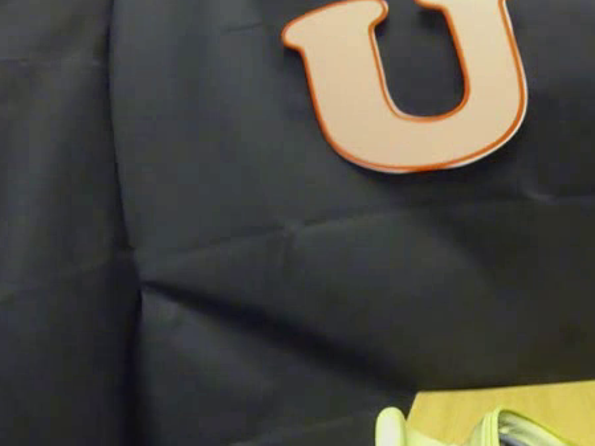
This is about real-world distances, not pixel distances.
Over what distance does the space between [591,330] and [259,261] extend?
0.525 m

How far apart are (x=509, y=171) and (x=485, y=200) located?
0.185 feet

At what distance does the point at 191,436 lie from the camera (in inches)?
26.61

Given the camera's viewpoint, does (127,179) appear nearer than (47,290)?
No

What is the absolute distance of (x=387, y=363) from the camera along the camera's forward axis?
2.107 feet

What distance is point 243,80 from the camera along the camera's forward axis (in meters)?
0.636

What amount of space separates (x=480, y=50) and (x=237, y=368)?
0.668m

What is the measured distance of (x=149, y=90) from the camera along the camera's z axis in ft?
2.211

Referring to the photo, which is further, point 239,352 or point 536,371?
point 239,352

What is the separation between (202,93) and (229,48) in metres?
0.093

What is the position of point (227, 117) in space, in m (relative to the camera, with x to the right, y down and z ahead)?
(-0.115, -0.193, 0.652)

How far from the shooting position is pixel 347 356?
0.664m

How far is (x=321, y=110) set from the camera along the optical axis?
1.970 ft

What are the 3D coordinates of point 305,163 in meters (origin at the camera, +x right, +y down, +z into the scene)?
(0.009, -0.100, 0.622)

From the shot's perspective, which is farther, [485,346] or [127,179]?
[127,179]

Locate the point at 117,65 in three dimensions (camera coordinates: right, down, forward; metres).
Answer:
(-0.333, -0.342, 0.676)

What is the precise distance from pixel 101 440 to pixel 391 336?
51.3 cm

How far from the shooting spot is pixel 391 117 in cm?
55.4

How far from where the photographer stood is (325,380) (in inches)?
26.83

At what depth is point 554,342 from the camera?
52.0 centimetres

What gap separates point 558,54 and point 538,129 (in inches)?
4.80
